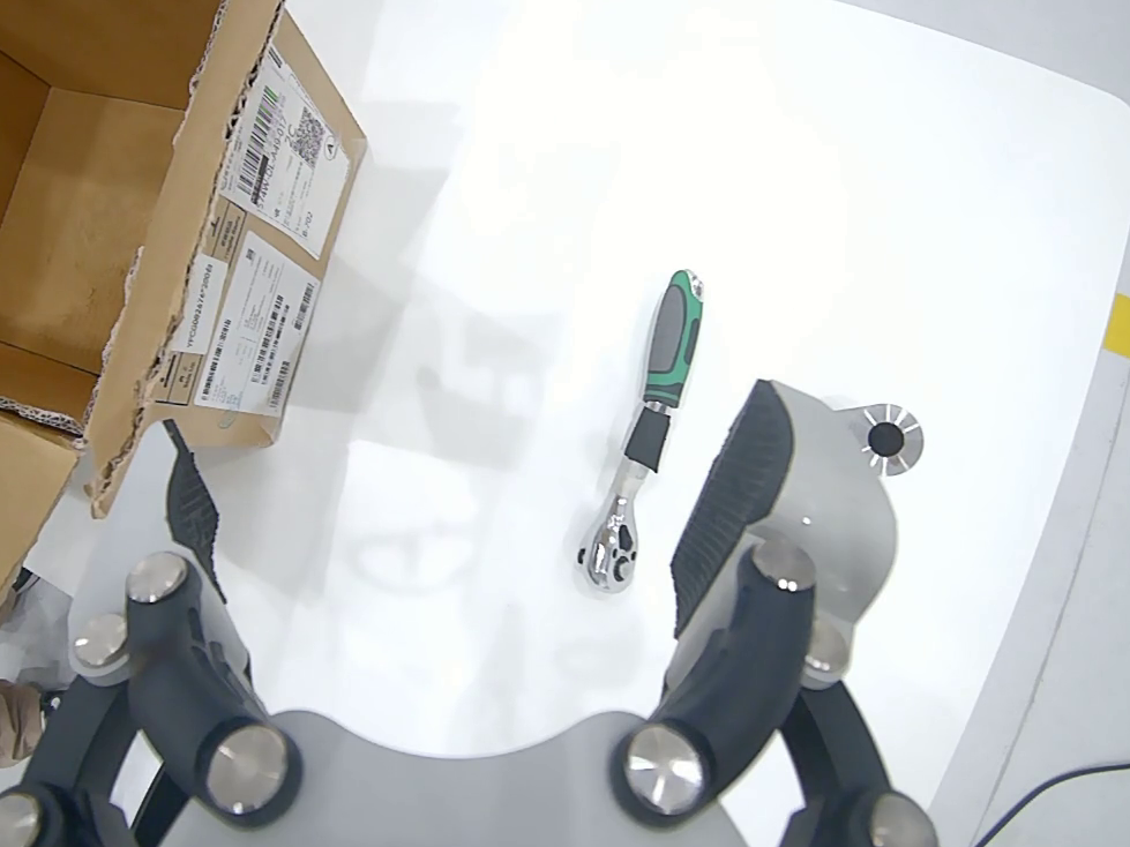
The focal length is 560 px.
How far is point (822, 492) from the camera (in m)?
0.08
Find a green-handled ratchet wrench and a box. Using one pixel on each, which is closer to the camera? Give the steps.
Green-handled ratchet wrench: at (608, 556), depth ≈ 33.7 cm
Box: at (65, 159), depth ≈ 43.3 cm
Depths: 33.7 < 43.3
Closer to the camera: green-handled ratchet wrench
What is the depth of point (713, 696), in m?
0.07
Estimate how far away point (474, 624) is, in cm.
35.6
